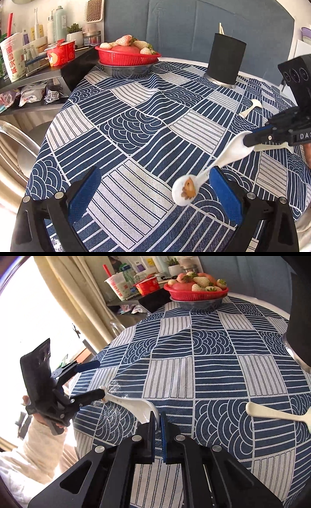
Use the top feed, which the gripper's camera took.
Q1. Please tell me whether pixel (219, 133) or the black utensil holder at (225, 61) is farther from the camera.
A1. The black utensil holder at (225, 61).

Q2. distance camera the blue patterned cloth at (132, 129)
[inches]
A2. Around 7 inches.

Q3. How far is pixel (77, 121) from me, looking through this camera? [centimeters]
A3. Around 18 centimeters.

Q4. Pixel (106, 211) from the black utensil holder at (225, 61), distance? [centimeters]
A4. Around 43 centimeters.

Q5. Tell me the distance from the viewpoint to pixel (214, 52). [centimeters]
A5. Around 33 centimeters.

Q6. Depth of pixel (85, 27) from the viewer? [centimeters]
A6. Around 35 centimeters.

